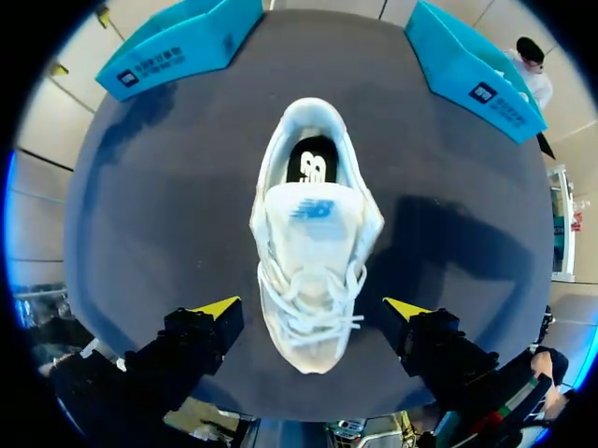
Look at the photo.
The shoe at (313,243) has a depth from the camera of 0.142 metres.
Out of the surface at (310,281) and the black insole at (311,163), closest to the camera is the surface at (310,281).
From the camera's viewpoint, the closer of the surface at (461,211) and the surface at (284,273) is the surface at (284,273).
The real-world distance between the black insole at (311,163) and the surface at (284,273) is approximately 0.121 metres.
